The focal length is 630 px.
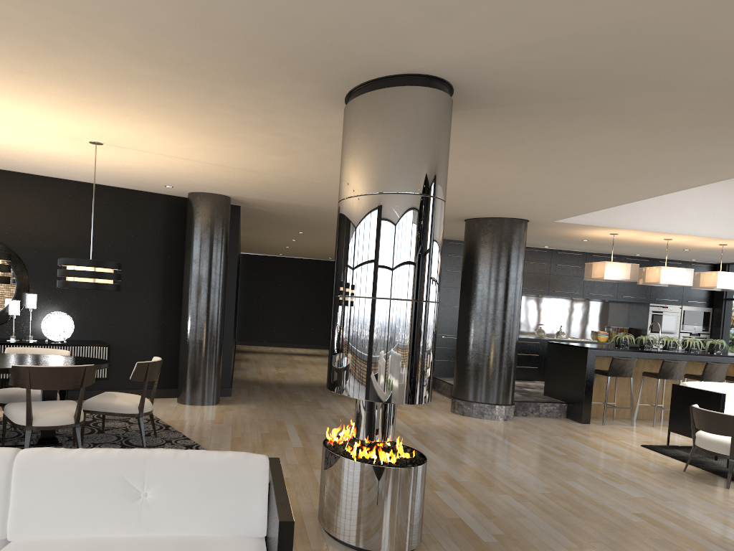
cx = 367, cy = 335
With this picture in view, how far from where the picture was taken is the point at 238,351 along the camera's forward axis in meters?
16.8

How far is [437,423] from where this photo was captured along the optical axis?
807 cm

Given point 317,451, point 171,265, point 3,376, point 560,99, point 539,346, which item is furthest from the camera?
point 539,346

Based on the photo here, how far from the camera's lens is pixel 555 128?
4330mm

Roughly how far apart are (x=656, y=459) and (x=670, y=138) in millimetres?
3736

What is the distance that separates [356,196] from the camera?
372 centimetres

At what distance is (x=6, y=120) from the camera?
5131 millimetres

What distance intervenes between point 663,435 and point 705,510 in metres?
3.53

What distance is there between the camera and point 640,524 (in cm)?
457

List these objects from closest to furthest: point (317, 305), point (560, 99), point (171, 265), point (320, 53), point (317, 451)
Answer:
1. point (320, 53)
2. point (560, 99)
3. point (317, 451)
4. point (171, 265)
5. point (317, 305)

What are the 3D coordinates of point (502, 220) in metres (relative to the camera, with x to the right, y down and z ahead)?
(1.82, -1.55, 8.50)

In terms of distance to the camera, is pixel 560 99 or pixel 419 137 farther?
pixel 560 99

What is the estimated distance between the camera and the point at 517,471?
589 cm

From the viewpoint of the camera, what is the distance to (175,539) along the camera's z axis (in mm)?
2428

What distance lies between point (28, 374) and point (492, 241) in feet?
19.3

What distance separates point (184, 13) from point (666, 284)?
8.79 m

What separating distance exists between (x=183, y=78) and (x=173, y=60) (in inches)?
11.2

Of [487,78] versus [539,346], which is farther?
[539,346]

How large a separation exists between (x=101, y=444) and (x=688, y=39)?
5384 mm

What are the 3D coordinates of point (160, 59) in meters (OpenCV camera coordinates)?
(-1.16, -1.55, 3.55)

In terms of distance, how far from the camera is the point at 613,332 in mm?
12843

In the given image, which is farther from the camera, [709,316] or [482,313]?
[709,316]

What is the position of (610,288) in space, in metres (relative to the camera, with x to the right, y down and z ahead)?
(4.68, -0.91, 12.17)
